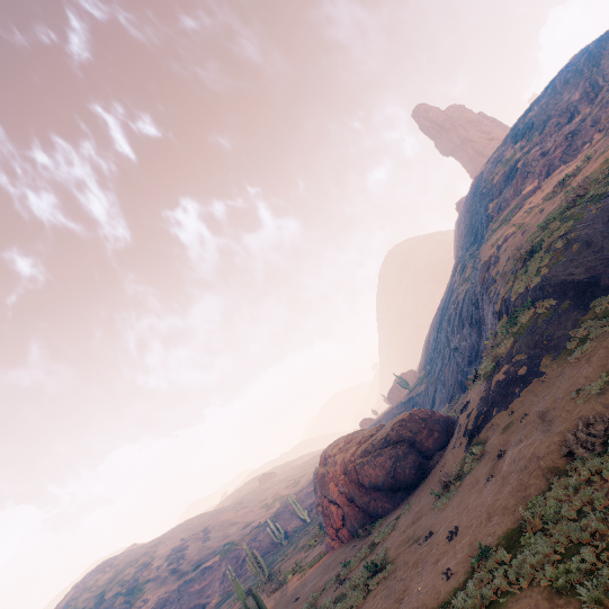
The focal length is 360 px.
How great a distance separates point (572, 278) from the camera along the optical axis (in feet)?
55.1

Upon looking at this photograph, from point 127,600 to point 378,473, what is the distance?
196 ft

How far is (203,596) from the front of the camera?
49.2 meters

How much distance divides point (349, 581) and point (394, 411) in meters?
50.2

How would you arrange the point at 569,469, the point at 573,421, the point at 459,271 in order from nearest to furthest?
the point at 569,469
the point at 573,421
the point at 459,271

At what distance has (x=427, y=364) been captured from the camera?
6062 cm

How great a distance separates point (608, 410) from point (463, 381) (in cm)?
3160

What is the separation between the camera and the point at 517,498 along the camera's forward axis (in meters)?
9.51

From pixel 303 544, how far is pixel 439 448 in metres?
23.6

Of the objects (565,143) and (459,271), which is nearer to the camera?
(565,143)

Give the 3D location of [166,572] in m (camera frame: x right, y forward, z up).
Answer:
(-22.99, 58.04, -44.83)

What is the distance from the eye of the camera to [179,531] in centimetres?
7176

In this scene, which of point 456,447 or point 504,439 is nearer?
point 504,439

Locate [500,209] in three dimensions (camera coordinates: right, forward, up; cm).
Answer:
(2508, 4649, 1189)

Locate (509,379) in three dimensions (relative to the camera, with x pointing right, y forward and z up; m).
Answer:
(9.34, 16.17, -3.49)

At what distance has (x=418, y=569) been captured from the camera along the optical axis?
10270 millimetres

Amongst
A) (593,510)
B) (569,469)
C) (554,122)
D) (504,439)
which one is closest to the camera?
(593,510)

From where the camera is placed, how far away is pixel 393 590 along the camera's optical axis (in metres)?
10.2

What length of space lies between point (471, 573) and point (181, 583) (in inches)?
2409

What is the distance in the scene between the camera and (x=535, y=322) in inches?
680

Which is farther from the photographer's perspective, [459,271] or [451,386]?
[459,271]

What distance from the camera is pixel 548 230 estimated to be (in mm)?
21194

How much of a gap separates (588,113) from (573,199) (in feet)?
88.6
